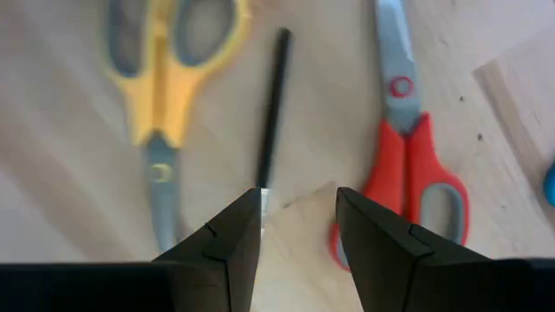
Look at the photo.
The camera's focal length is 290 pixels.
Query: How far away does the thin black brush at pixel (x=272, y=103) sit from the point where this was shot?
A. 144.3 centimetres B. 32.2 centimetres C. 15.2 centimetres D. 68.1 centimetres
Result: C
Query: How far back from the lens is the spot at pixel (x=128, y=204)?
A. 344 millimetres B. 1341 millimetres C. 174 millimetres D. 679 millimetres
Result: C
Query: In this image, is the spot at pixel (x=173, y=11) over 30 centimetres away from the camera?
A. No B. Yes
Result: A
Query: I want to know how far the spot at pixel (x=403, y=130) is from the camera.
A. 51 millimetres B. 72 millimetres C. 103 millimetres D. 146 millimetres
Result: D
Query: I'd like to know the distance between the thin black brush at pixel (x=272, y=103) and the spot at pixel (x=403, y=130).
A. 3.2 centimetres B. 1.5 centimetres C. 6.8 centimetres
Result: C
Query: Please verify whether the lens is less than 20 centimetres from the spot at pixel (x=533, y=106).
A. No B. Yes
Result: B
